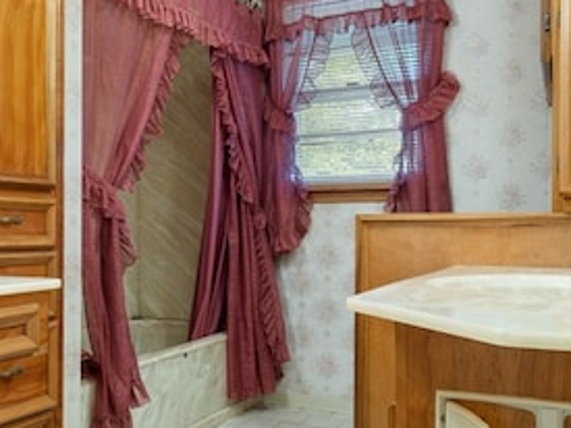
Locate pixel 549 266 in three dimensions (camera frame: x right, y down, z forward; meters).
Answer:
(0.88, 0.19, 2.52)

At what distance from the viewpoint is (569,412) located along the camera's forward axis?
47.1 inches

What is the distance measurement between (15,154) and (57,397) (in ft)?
2.69

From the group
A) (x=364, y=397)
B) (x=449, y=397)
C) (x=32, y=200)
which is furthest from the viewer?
(x=364, y=397)

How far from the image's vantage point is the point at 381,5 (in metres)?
3.77

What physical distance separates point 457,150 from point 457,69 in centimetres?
41

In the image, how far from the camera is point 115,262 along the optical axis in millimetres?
2453

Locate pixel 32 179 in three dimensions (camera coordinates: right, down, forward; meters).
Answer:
(-0.81, -0.11, 2.03)

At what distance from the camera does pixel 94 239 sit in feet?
7.80

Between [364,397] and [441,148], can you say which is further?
[441,148]

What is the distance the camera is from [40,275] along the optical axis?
2074 mm

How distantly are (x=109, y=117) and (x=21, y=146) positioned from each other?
0.56 metres

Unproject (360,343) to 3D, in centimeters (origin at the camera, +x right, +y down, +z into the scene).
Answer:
(28, 52, 272)

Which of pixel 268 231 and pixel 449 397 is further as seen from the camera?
pixel 268 231

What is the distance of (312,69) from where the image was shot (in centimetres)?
385

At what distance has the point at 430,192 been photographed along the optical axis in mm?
3629

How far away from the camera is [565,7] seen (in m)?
2.38

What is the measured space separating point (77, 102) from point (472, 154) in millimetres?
2179

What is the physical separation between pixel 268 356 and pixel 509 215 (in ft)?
5.42

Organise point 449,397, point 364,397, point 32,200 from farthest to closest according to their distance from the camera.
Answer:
point 364,397 > point 32,200 > point 449,397

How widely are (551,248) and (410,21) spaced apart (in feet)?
5.42

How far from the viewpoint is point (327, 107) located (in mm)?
3876
